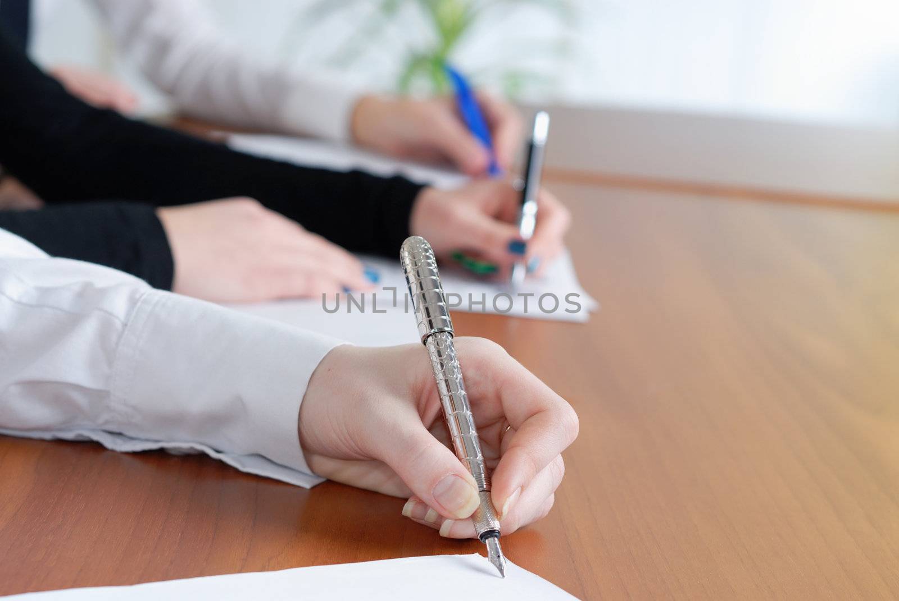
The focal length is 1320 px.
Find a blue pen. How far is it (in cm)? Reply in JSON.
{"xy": [473, 116], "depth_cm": 110.2}
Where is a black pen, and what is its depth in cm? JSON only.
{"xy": [531, 189], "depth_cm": 85.4}
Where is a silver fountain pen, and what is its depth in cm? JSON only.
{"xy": [450, 384], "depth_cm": 55.2}
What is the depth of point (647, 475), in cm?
61.5
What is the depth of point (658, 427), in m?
0.66
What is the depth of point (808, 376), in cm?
72.9
